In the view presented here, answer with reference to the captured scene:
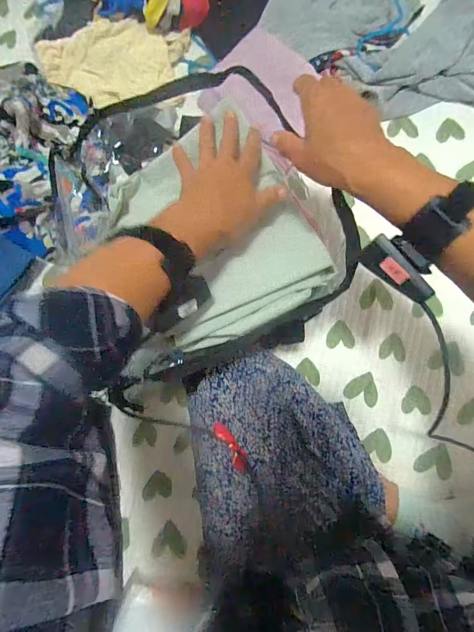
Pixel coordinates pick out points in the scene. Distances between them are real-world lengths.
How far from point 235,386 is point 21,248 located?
444mm

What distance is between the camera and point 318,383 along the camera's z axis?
0.549 m

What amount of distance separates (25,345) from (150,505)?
1.421 feet

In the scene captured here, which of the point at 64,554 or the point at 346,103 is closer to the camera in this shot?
the point at 64,554

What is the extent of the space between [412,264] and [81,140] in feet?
1.297

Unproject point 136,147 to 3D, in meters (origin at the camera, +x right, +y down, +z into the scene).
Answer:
(-0.137, -0.230, 0.468)

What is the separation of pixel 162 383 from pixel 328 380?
10.37 inches

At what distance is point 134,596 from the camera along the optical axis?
49.9 centimetres

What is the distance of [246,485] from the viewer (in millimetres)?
426

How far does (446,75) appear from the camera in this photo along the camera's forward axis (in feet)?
1.883

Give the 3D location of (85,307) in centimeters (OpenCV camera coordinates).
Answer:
(-9.6, -0.5, 21.7)

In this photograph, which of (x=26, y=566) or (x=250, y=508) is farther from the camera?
(x=250, y=508)

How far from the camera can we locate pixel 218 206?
35.4 centimetres

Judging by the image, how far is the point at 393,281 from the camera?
0.301m

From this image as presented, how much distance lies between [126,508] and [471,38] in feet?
3.088

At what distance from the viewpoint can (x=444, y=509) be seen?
503 millimetres

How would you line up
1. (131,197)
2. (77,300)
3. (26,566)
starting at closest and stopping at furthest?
(26,566)
(77,300)
(131,197)

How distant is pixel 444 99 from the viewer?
1.910 ft

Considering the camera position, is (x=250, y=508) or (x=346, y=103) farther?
(x=250, y=508)

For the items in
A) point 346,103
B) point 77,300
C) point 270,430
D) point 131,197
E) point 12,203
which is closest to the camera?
point 77,300

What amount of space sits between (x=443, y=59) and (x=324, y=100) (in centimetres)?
43.6

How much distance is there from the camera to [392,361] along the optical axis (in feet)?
1.764

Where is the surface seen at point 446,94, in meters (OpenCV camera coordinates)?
(0.354, -0.375, 0.580)
